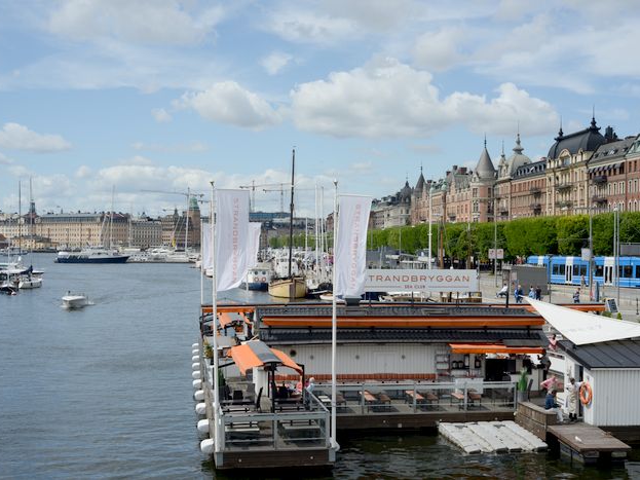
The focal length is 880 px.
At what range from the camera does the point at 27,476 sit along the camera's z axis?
2910cm

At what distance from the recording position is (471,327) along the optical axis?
3582cm

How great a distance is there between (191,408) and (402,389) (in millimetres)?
11975

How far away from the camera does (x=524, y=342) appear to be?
35295mm

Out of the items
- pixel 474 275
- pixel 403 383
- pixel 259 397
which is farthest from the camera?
pixel 474 275

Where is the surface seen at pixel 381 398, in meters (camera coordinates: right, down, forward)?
(2.26, 5.80, 32.23)

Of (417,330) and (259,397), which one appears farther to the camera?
(417,330)

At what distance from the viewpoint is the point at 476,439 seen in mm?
29917

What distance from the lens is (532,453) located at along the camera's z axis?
2912 cm

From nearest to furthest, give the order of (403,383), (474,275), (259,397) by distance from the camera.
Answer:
(259,397), (403,383), (474,275)

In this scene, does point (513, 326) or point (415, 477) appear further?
point (513, 326)

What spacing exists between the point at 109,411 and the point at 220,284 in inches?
488

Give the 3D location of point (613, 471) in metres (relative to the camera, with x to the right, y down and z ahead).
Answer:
(9.27, 7.29, 27.66)

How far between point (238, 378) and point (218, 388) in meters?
5.84

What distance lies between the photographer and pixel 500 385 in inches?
1286

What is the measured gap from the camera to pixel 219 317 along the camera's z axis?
4878cm

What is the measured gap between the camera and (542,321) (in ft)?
120

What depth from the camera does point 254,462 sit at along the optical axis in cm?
2624

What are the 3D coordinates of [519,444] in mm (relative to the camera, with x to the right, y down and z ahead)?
(6630, 6802, 29201)

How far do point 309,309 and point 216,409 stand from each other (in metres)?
10.6

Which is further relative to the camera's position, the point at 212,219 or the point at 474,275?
the point at 474,275

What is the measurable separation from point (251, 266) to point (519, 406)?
13.0 meters

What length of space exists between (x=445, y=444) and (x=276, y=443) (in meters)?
7.07
